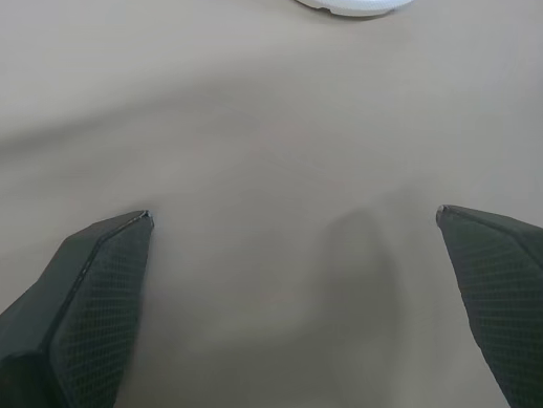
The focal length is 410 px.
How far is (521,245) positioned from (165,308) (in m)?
0.07

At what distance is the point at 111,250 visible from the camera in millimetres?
74

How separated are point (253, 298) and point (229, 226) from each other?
0.064 ft

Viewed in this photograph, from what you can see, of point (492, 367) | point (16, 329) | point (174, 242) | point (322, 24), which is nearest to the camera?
point (16, 329)

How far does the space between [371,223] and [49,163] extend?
0.282 feet

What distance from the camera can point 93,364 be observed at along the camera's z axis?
0.213 ft

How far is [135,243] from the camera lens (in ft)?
0.28

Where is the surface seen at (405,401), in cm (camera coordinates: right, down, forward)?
(3.1, 4.6, 9.6)

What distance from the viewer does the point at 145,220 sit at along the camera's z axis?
0.300 feet

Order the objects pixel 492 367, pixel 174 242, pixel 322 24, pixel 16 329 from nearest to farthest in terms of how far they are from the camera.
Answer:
pixel 16 329 → pixel 492 367 → pixel 174 242 → pixel 322 24

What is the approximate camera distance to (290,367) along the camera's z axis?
0.10 metres

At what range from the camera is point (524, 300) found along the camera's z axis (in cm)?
6.8

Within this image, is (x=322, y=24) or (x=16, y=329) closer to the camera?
(x=16, y=329)

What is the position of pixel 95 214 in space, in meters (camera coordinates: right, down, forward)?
(-0.042, 0.003, 0.097)

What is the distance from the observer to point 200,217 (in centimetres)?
10.5

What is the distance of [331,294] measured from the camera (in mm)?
104

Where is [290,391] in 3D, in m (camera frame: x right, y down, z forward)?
(0.004, 0.042, 0.092)

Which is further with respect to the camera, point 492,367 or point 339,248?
point 339,248

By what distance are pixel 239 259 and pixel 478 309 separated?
0.178ft

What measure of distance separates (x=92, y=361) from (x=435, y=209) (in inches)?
3.93

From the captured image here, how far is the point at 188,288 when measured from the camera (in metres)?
0.10

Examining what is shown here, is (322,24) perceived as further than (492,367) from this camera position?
Yes
